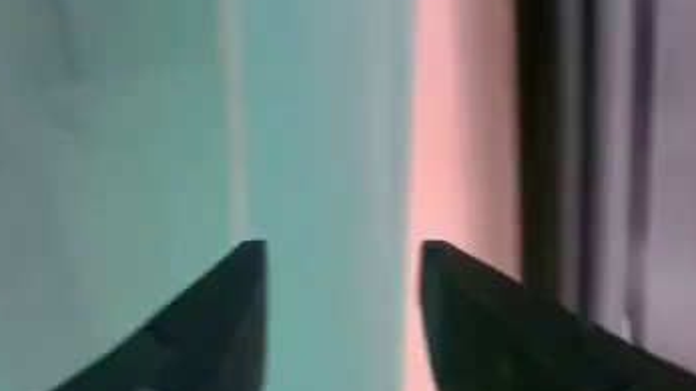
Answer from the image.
Roughly how far is the point at 297,203 from the point at 592,277 in the actual scene? No need to be exact. Spell it out. Twelve centimetres
40 centimetres: is the point at 598,215 farther than that from the camera? Reply YES or NO. NO
how far away is the point at 592,277 from the camera in this shot
No need to be exact. Spell it out. Twenty-four centimetres
Camera distance of the point at 11,295? No need to be exact. Spell it out. Sixteen centimetres
how far away is the point at 297,203 from the camera in this shot
No need to be exact. Spell it out. Nineteen centimetres
How far back from the lens is the point at 267,107? No need to be exact. Spell it out. Eighteen centimetres
What's the camera's distance to the point at 358,185? No need to be exact. Spell it out. Twenty centimetres
